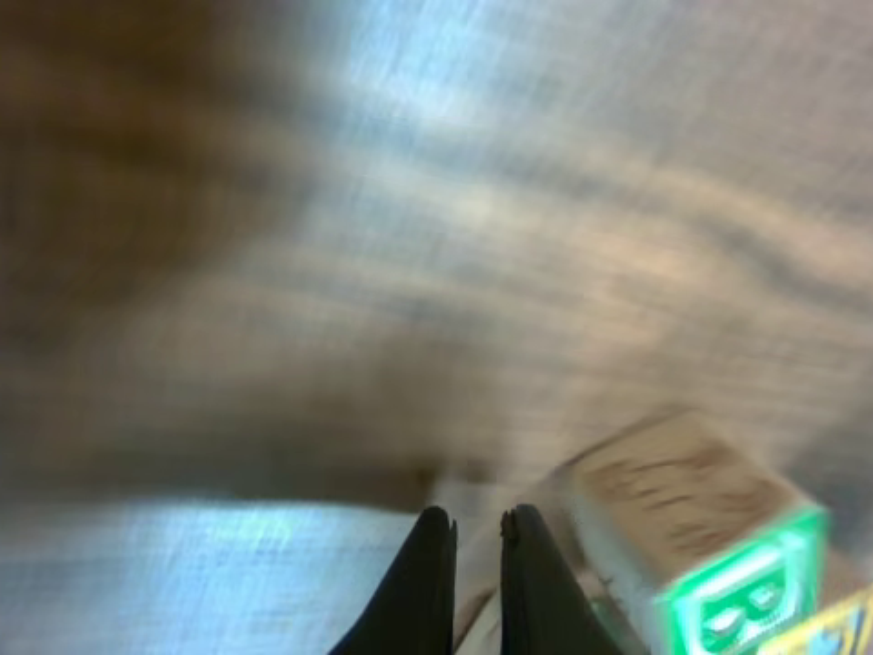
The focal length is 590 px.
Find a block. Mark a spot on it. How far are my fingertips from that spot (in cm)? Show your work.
Where the fingertips would meet: pixel (463, 537), depth ≈ 9.5 cm
Block: pixel (699, 528), depth ≈ 9.3 cm
Ahead = object depth - fingertip depth = 9.3 - 9.5 = -0.2 cm
Right of the fingertips ≈ 3.7 cm
Down from the fingertips ≈ -0.2 cm
Distance = √(ahead² + right² + down²) = √((-0.2)² + 3.7² + (-0.2)²) = 3.7 cm
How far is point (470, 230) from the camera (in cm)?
8.4
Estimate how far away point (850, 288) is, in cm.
11.7
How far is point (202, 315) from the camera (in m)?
0.075
